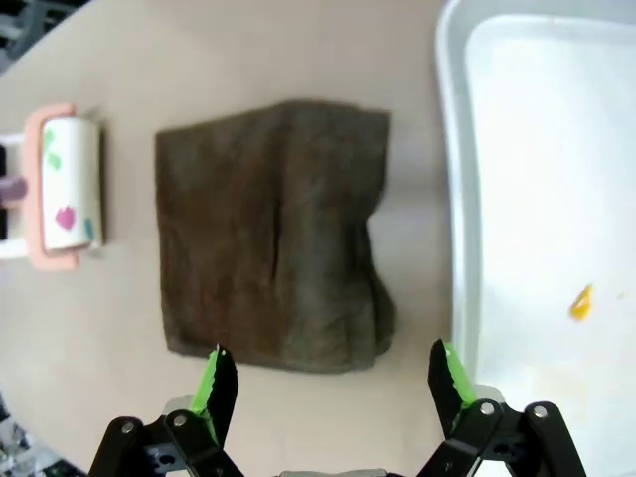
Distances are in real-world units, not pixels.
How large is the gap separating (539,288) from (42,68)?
1.778 ft

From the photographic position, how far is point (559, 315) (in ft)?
0.589

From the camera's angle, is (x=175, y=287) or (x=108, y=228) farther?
(x=108, y=228)

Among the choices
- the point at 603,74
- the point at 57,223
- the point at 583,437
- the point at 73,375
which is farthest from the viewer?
the point at 73,375

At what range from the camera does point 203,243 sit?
9.55 inches

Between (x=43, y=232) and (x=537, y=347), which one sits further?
(x=43, y=232)

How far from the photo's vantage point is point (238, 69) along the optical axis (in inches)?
9.05

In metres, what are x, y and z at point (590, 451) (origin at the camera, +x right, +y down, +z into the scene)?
(0.195, 0.148, 0.176)

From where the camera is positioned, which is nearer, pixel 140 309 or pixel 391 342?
pixel 391 342

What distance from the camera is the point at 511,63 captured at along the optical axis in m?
0.172

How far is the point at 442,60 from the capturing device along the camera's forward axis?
0.529ft

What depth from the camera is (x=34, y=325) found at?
0.359 metres

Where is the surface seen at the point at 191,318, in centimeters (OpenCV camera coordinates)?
(-9.3, 5.3, 25.1)

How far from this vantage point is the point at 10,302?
382 millimetres

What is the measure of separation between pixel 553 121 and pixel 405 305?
0.141 metres

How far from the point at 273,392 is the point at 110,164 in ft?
0.768

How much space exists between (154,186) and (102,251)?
9.1 cm

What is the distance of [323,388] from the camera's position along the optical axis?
0.235 m

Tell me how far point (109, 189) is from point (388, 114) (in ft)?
0.786

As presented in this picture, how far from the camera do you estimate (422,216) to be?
0.203 metres

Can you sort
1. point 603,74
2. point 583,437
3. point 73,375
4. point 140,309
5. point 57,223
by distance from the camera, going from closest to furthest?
point 603,74 < point 583,437 < point 57,223 < point 140,309 < point 73,375

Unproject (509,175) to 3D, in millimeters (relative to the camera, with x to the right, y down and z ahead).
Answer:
(107, -39, 182)

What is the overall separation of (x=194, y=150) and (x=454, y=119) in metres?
0.170
